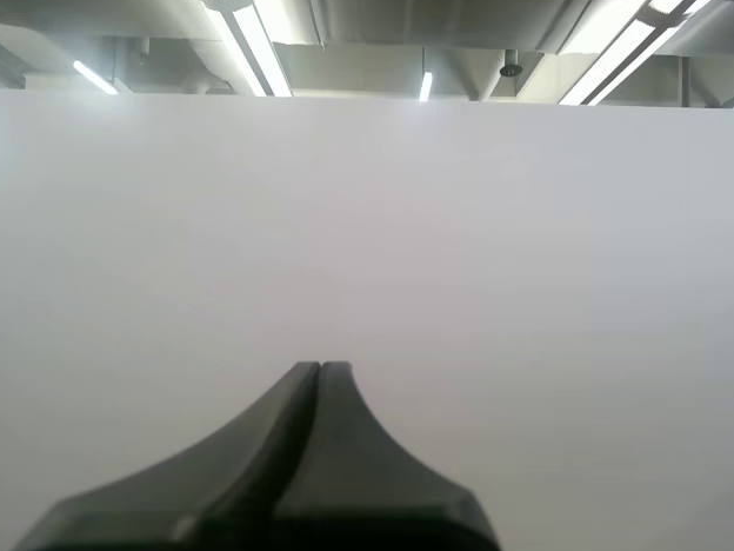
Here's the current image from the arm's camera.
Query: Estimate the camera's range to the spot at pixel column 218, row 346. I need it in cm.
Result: 51.8
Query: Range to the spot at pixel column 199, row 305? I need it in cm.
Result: 51.9
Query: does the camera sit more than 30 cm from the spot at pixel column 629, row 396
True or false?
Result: true
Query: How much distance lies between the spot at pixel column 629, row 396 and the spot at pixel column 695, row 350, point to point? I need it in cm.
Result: 8.8
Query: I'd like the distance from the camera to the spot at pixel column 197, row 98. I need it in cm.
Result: 52.9
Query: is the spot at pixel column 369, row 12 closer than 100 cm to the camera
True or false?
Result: false
